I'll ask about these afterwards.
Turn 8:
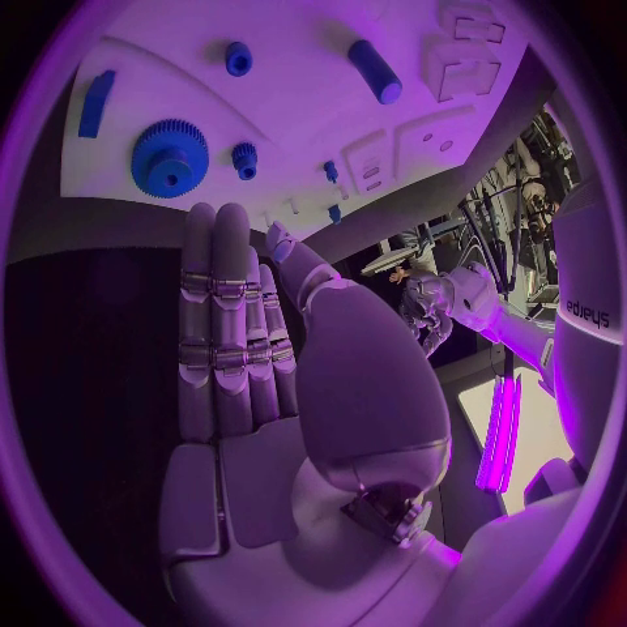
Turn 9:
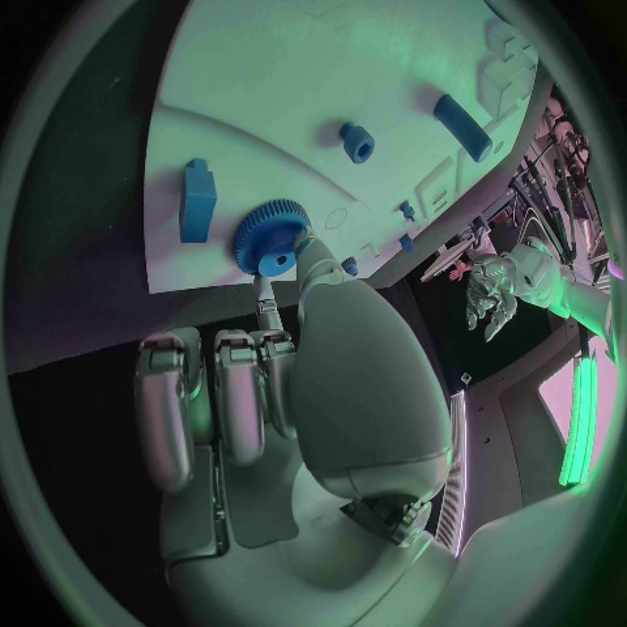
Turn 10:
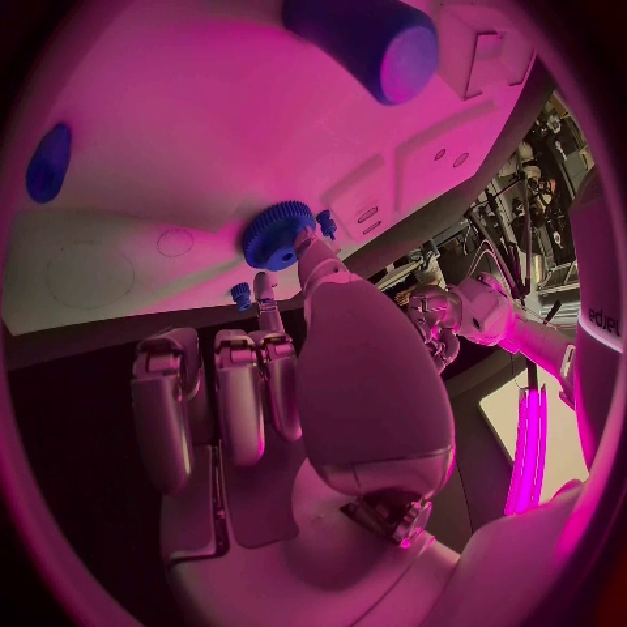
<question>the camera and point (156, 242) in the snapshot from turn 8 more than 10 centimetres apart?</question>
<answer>yes</answer>
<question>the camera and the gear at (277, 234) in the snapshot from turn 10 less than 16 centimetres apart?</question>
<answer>yes</answer>
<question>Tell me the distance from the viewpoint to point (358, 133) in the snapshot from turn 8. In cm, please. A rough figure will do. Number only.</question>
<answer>14</answer>
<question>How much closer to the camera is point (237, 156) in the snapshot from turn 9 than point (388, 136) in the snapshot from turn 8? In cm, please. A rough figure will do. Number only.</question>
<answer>8</answer>
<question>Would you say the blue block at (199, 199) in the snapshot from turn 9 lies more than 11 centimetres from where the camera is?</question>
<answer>no</answer>
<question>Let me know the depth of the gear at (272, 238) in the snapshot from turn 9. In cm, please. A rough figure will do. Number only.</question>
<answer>11</answer>
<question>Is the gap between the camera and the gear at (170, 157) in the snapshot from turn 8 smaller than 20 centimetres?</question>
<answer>yes</answer>
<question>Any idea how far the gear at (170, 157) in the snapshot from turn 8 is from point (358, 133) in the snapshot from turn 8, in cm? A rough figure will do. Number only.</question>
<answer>17</answer>
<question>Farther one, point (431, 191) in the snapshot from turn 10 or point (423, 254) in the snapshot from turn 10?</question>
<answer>point (423, 254) in the snapshot from turn 10</answer>
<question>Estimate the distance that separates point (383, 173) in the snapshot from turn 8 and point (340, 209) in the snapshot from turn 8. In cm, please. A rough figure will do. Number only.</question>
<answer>10</answer>
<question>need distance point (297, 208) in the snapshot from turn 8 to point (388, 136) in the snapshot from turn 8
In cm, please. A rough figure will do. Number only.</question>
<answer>15</answer>
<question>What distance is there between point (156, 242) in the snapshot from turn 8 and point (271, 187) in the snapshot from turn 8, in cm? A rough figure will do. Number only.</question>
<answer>16</answer>
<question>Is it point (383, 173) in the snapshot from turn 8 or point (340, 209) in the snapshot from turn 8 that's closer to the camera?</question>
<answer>point (383, 173) in the snapshot from turn 8</answer>
